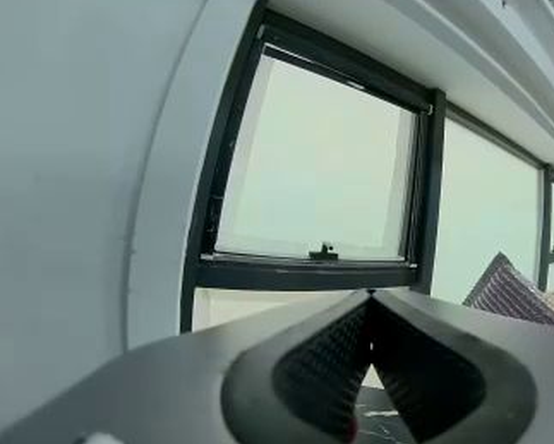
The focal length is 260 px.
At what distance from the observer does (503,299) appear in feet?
0.458

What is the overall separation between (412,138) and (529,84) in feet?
2.904

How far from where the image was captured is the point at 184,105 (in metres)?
0.482

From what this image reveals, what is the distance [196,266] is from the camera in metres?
0.776

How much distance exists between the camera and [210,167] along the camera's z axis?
753 millimetres

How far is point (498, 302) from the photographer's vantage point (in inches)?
5.60

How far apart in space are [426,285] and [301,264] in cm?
57.9

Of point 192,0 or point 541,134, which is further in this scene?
point 541,134

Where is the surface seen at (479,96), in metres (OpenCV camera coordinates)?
(0.967, -0.601, 0.898)

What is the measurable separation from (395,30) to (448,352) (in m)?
0.998

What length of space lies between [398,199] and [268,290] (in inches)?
26.52

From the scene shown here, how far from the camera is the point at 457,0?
608 millimetres

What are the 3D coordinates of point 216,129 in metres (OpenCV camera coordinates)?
(-0.183, -0.259, 0.745)

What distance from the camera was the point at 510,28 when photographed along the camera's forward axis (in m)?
0.600

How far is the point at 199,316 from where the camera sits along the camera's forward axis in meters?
0.863

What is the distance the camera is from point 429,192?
0.986 m

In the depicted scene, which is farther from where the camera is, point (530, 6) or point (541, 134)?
point (541, 134)

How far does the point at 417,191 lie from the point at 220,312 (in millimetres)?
913

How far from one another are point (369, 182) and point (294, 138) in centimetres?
37.3

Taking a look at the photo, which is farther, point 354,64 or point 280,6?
point 354,64

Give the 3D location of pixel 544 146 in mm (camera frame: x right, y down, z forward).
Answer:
(1917, -477, 1163)
